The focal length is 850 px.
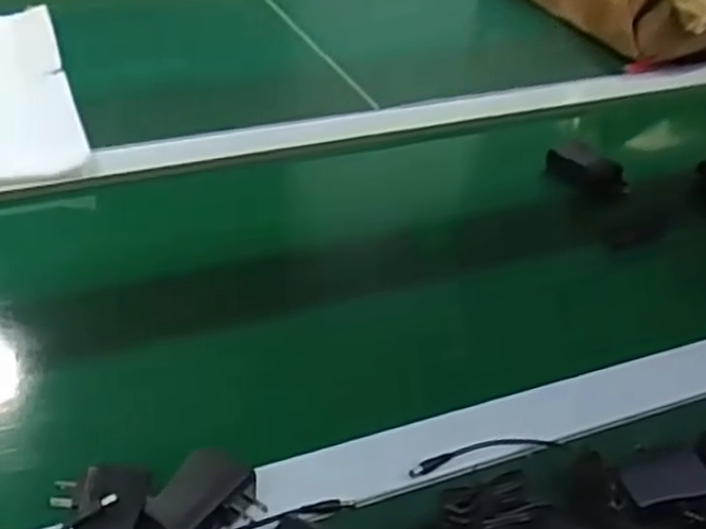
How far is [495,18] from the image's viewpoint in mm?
1462

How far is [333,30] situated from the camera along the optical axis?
1.679 meters

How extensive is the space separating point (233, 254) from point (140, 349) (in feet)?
0.418

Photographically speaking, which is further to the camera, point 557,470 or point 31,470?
point 31,470

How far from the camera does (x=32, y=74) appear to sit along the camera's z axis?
0.974 meters

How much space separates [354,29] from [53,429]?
1.096m

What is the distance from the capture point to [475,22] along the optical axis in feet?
4.914

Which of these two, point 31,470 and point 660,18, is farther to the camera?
point 660,18

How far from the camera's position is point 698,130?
4.492 ft

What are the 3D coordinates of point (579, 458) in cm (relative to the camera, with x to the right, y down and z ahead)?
(15.5, 13.5, 59.7)

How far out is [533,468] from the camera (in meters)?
0.611

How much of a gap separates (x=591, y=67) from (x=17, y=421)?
93.8cm

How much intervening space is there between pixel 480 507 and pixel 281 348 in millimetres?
293

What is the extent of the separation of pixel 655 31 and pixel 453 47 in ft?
1.339

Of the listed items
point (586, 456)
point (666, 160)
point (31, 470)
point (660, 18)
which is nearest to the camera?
point (586, 456)

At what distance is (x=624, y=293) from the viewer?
2.951 ft

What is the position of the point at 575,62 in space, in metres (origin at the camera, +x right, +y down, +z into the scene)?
(0.329, -0.299, 1.324)

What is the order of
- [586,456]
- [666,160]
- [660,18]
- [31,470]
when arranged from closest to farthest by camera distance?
[586,456] → [31,470] → [660,18] → [666,160]

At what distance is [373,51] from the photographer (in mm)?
1640

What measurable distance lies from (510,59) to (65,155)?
832mm

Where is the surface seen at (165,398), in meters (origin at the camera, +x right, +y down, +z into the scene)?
(-0.178, 0.127, 0.791)

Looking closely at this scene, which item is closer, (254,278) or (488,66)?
(254,278)

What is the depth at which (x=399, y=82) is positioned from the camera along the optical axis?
1608 millimetres
